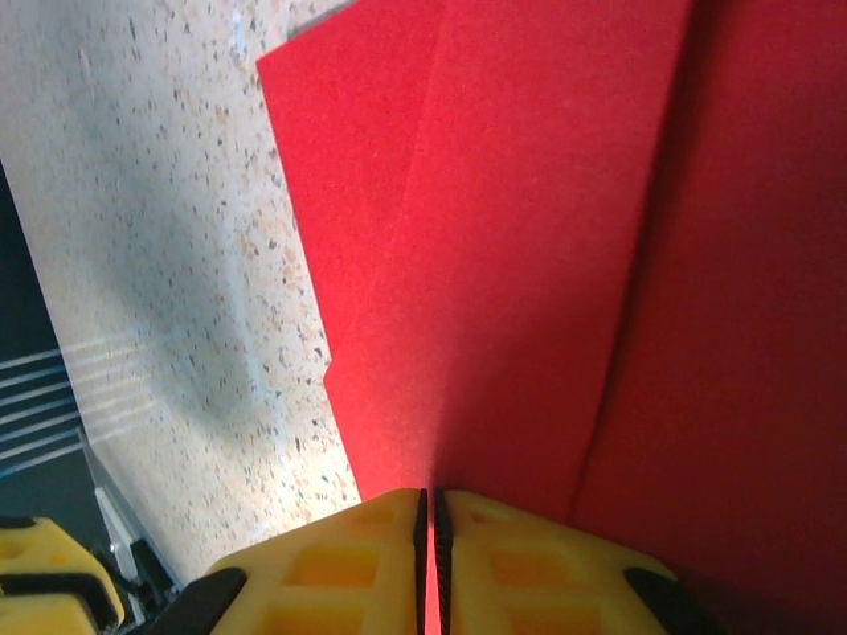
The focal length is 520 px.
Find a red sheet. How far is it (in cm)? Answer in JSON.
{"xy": [719, 459], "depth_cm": 5.4}
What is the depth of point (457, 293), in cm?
7.5
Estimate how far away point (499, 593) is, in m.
0.06
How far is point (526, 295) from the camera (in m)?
0.07
